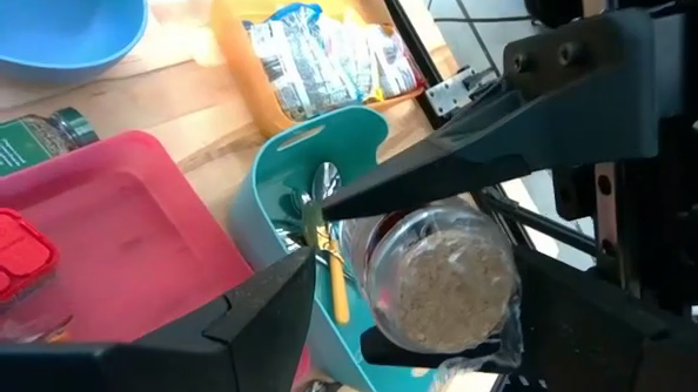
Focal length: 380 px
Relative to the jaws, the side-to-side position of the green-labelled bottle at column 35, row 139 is 264 mm to the left.
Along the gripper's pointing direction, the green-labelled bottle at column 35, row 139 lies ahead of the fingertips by 178 mm.
